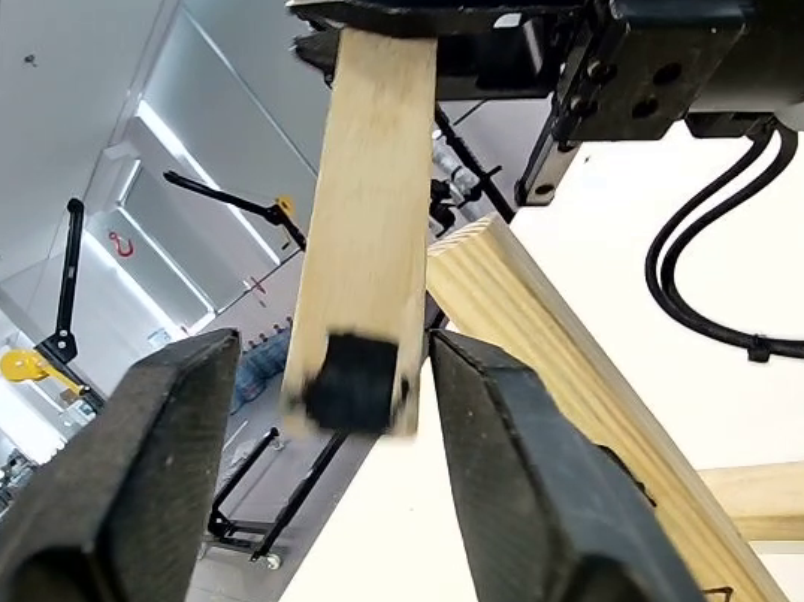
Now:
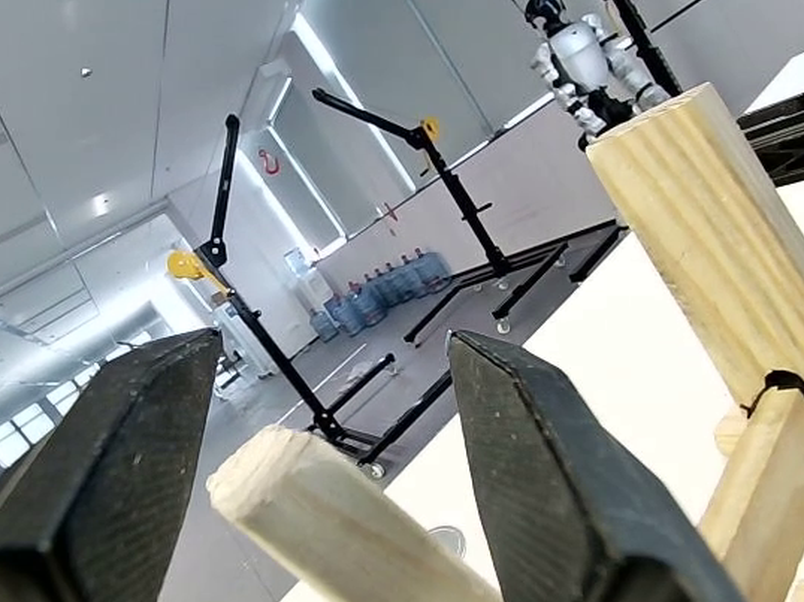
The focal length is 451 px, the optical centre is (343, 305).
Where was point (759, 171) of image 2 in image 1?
[545, 281]
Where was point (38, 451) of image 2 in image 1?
on the gripper
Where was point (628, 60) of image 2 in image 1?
[440, 148]
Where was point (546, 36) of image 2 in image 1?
hidden
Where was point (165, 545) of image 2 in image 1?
on the gripper
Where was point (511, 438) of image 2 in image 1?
on the gripper
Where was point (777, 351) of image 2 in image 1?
[589, 428]
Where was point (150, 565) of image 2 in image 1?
on the gripper
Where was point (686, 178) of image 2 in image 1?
[493, 291]
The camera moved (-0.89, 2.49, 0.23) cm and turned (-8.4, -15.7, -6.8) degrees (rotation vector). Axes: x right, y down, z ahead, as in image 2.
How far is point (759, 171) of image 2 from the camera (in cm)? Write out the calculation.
Same point in image 1: (545, 281)
Lens distortion: small
Corrected for the turn = (545, 281) rotated by (8.4, 15.7, 6.8) degrees = (731, 240)
Shift in y = 240 - 171 = 69 px
Pixels from centre = 240 - 305 = -65 px
Depth = (focal length * move down - pixels from centre * move ahead) / shift = (451 * 2.49 - (-65) * 0.23) / 69 = (1122.99 - (-14.95)) / 69 = 1137.94 / 69 = 16.5 cm
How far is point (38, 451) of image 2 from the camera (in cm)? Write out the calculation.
Same point in image 1: it moves with the camera, so can't triangulate
Depth ~ 5.8 cm
